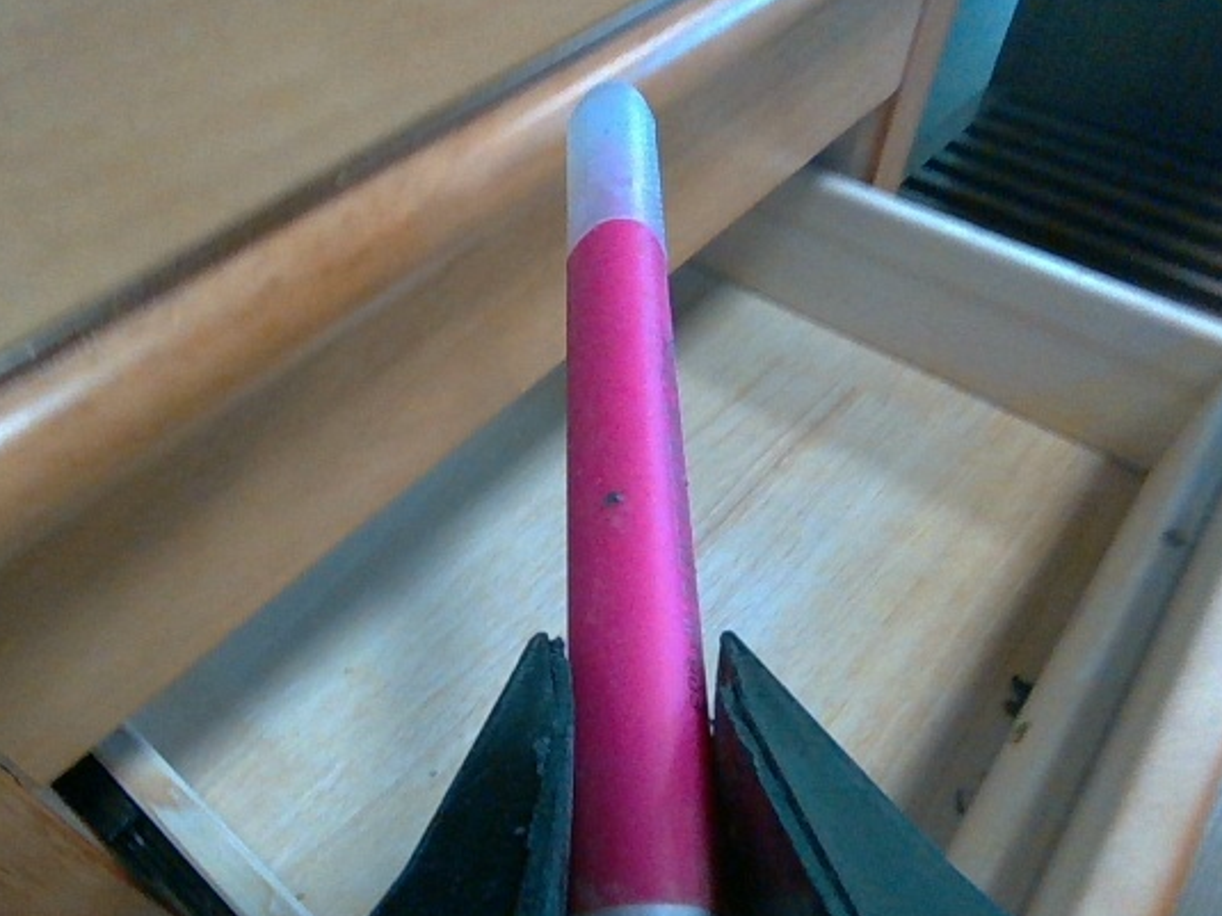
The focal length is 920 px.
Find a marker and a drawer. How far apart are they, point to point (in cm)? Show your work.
Marker: at (640, 889), depth: about 8.1 cm
Drawer: at (976, 460), depth: about 37.7 cm
Difference across the image: about 18.1 cm
Depth difference = 37.7 - 8.1 = 29.6 cm
Total distance = sqrt(difference across the image^2 + depth difference^2) = sqrt(18.1^2 + 29.6^2) = 34.7 cm
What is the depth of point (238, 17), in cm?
20.4
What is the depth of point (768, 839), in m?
0.07
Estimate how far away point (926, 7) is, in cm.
33.9
